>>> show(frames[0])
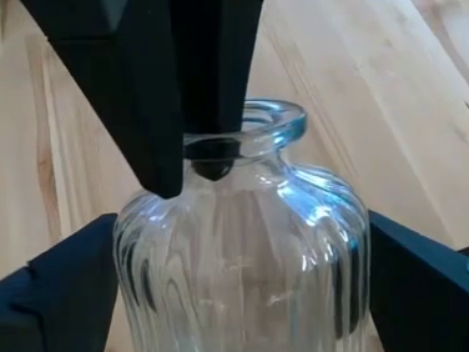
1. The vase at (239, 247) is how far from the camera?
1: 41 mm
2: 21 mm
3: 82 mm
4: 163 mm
3
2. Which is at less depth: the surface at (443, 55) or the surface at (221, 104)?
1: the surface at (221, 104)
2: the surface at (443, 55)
1
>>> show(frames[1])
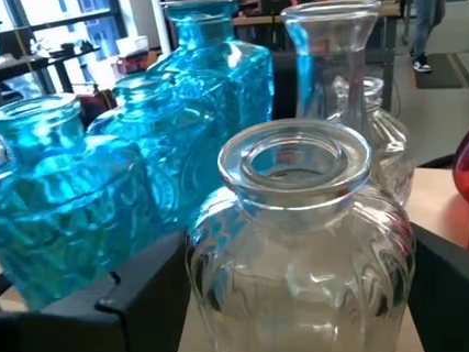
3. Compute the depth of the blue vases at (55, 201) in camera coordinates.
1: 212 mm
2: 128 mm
2
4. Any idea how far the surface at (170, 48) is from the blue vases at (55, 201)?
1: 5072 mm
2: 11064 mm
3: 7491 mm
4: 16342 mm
1
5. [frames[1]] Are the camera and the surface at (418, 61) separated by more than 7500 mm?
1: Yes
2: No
2
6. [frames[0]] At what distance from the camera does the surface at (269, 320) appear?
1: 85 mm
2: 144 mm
1
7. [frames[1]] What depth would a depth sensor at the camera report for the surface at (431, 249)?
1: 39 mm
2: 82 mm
2
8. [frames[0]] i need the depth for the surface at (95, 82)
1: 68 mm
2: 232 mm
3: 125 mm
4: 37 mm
1
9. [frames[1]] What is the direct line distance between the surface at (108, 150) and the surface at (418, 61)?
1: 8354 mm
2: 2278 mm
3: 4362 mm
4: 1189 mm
3
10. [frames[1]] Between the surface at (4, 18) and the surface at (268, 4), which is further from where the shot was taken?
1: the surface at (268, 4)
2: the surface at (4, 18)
2
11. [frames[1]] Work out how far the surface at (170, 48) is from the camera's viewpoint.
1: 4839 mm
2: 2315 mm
1
